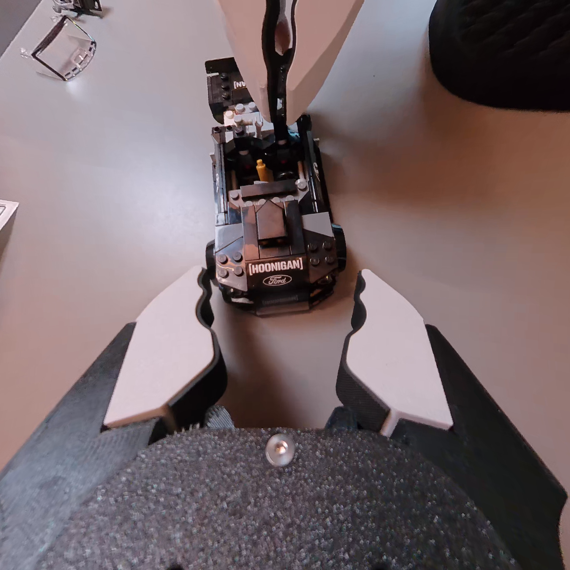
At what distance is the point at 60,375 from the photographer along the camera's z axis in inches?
5.72

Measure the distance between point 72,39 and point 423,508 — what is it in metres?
0.38

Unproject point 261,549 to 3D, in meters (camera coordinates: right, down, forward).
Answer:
(-0.004, 0.041, 0.038)

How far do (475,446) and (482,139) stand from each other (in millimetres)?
206

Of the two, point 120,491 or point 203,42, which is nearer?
point 120,491

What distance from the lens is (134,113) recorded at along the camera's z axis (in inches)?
7.60

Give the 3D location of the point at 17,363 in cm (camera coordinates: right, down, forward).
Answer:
(-16.6, 4.9, 14.8)

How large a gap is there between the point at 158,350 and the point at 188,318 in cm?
1.6

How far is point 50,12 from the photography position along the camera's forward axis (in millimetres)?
228

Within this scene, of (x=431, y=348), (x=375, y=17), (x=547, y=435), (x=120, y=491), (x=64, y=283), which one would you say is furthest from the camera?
(x=375, y=17)

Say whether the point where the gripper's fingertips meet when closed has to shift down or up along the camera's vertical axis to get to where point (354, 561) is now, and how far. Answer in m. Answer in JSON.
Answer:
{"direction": "down", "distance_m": 0.052}

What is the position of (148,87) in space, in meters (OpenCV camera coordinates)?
(-0.113, -0.165, 0.199)

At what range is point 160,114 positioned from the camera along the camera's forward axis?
0.628 feet

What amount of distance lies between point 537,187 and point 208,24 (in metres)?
0.29

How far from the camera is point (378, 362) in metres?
0.07

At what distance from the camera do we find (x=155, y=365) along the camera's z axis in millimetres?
70

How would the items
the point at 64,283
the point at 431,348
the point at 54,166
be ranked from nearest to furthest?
1. the point at 431,348
2. the point at 64,283
3. the point at 54,166

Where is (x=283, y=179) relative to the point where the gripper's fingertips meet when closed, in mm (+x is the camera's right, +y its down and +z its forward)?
(0, -59, 12)

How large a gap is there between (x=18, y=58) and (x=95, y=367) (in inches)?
12.86

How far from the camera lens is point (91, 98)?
19.9 centimetres

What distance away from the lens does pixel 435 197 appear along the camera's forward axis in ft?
0.53

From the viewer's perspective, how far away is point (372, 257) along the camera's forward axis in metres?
0.15

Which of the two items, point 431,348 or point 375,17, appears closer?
point 431,348

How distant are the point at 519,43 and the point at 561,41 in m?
0.03

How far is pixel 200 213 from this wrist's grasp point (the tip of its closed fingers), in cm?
7.6

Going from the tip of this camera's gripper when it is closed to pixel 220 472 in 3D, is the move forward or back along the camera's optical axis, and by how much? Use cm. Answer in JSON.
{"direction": "back", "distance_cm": 9.8}

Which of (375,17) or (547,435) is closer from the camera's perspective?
(547,435)
